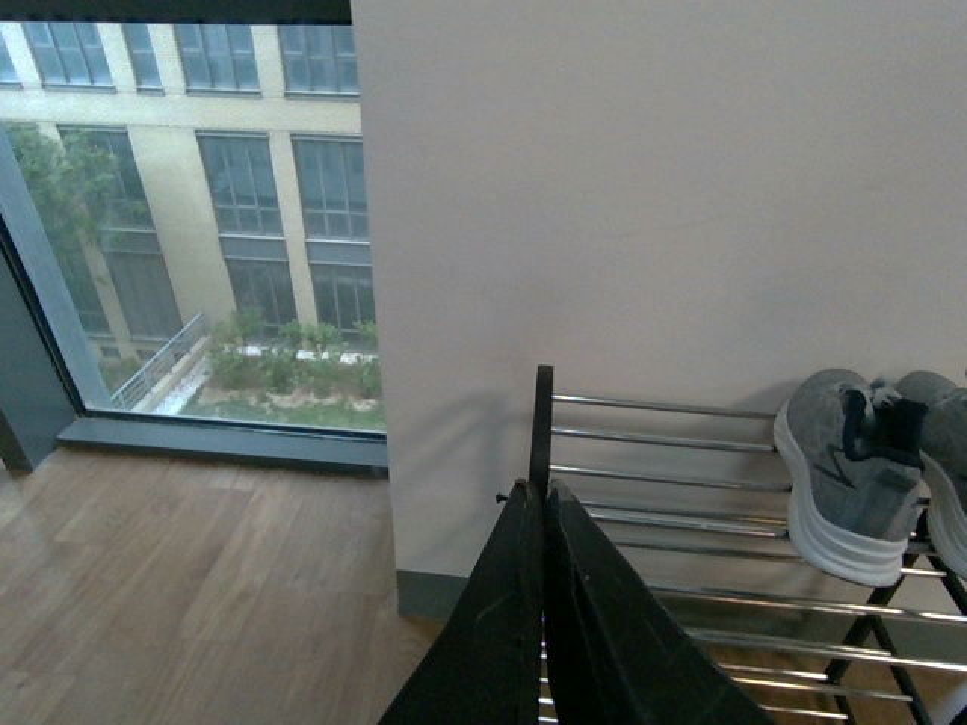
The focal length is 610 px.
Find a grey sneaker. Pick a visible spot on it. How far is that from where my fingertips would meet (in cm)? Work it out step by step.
Where the fingertips would meet: at (535, 498), depth: about 10.2 cm
Grey sneaker: at (848, 434), depth: about 46.1 cm
Ahead = object depth - fingertip depth = 46.1 - 10.2 = 35.9 cm
Right of the fingertips: about 27.2 cm
Down from the fingertips: about 2.7 cm
Straight-line distance = sqrt(ahead^2 + right^2 + down^2) = sqrt(35.9^2 + 27.2^2 + 2.7^2) = 45.1 cm
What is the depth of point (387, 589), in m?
1.056
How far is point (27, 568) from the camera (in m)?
1.088
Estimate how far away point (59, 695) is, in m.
0.885
